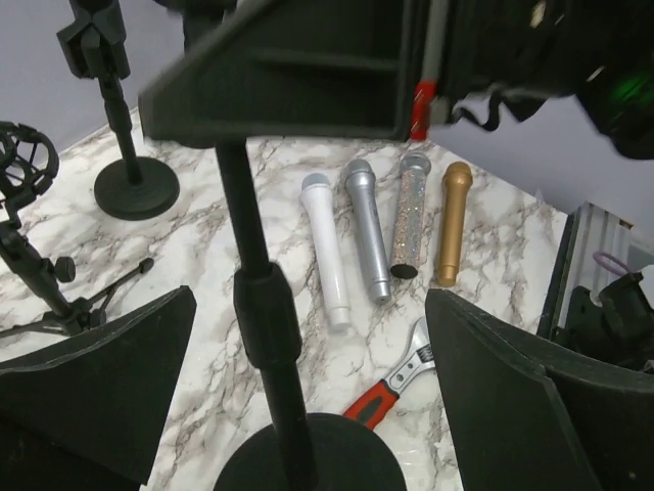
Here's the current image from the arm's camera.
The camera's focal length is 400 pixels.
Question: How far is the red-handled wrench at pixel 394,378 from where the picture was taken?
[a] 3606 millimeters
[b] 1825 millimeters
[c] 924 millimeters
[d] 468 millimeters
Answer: d

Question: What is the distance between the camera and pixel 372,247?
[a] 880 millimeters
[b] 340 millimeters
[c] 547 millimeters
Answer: c

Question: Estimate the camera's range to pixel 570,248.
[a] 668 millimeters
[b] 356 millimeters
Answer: a

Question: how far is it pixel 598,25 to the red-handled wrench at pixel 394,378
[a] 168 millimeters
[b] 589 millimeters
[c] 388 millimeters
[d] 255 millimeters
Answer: c

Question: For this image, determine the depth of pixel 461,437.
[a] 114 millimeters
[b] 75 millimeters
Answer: a

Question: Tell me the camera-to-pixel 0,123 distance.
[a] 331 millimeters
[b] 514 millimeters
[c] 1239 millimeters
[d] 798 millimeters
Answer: a

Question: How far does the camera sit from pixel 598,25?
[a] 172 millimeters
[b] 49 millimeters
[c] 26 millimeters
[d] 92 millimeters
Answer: a

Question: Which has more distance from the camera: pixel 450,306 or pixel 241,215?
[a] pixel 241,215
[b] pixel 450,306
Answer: a

